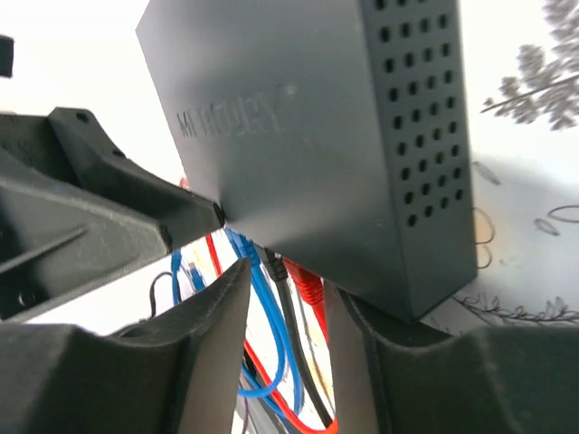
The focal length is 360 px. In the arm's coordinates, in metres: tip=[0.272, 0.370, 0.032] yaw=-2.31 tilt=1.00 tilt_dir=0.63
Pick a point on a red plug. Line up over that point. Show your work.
Red plug: pixel (308, 284)
Where the gripper would land: (290, 264)
Gap right in the picture ≈ 0.010 m
Gap up in the picture ≈ -0.005 m
Picture right, in the arm's axes = (cos(yaw), sin(yaw)) = (cos(-2.31), sin(-2.31)) = (-0.674, -0.739)
Picture up, in the arm's axes = (-sin(yaw), cos(yaw)) = (0.739, -0.674)
Move = gap right × picture right + gap up × picture up = 0.010 × (-0.674, -0.739) + (-0.005) × (0.739, -0.674) = (-0.010, -0.004) m
Goal = tip + move = (0.272, 0.370) + (-0.010, -0.004) = (0.262, 0.366) m
Distance to move = √((-0.010)² + (-0.004)²) = 0.011 m
Lined up to begin with (within 0.02 m)? 0.011 < 0.02, so yes
